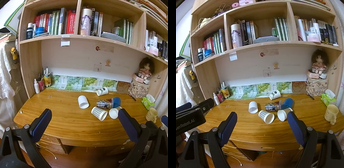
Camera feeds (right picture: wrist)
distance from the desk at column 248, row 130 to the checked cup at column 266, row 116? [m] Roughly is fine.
0.14m
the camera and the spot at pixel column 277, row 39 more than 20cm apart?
Yes
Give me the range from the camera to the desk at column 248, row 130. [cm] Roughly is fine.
41cm
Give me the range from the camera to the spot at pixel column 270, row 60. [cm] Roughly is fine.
70cm
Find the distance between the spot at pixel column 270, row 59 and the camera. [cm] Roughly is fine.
70cm
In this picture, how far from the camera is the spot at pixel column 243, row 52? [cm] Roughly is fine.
71cm
